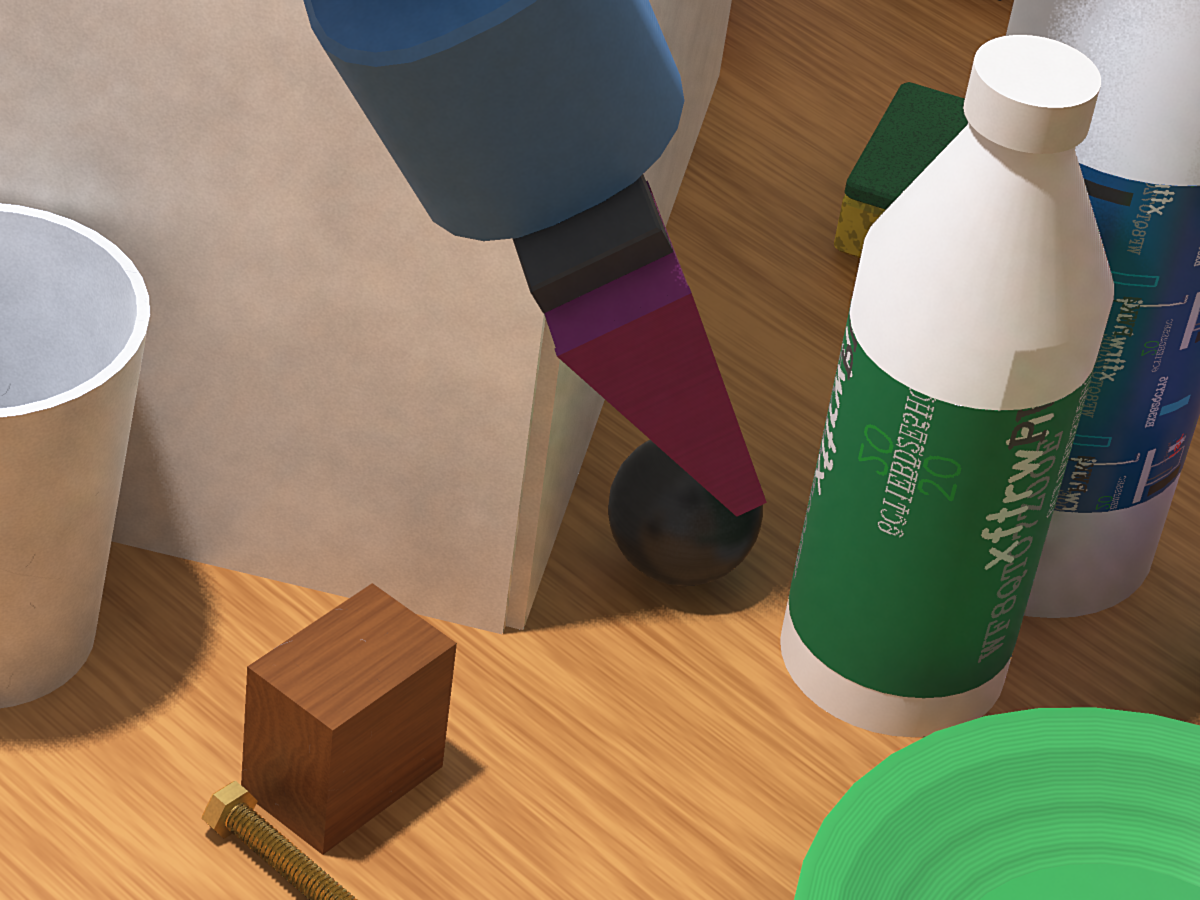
Prompt: the depth at the ball at (675, 522), in mm? No need to be exact. Just the number.
Response: 811

Prompt: distance the ball at (675, 522) and the bottle at (954, 408)
In mm, please. No need to be exact. Just the number.
Response: 108

Prompt: Tell me how far into the scene the bolt at (269, 843) sits, measured from the camera. In mm, please. No need to be exact. Just the number.
Response: 739

Prompt: Okay, the point at (738, 483) versus the block at (346, 717): which one's closer to the camera?
Response: point at (738, 483)

Prompt: need distance the bolt at (269, 843) to the block at (346, 717)
In mm, please. No need to be exact. Just the number.
Response: 40

Prompt: More than 1000 mm between the camera and the bottle at (954, 408)?
Response: No

Prompt: Say the depth of the point at (1159, 477). In mm, please. No need to be exact. Just the number.
Response: 825

Prompt: camera to the point at (683, 663) distance pls
In mm, please. No need to be exact. Just the number.
Response: 817

